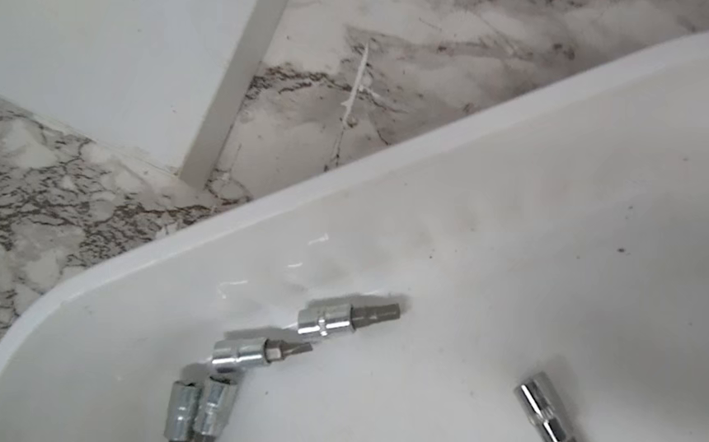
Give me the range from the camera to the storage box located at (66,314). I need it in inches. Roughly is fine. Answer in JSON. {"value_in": 6}
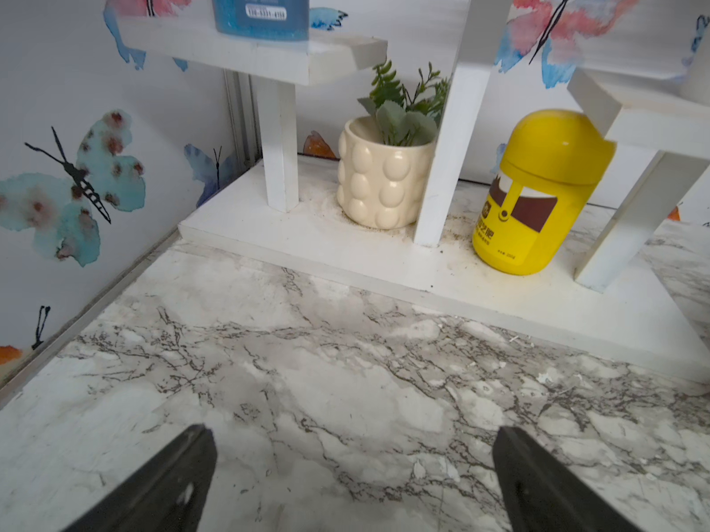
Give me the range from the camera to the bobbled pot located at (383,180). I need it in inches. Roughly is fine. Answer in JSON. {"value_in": 11}
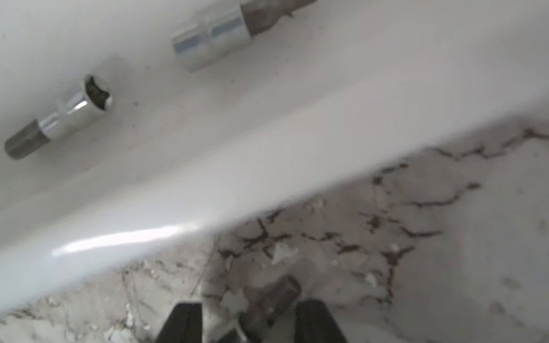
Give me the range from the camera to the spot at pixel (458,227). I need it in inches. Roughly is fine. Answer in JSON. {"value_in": 4}
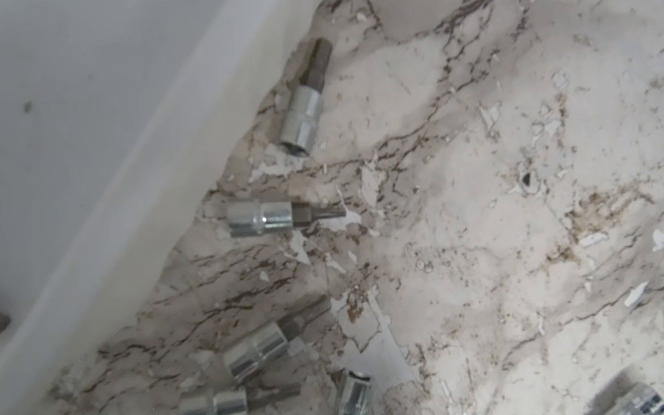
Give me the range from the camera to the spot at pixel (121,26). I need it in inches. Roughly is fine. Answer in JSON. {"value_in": 5}
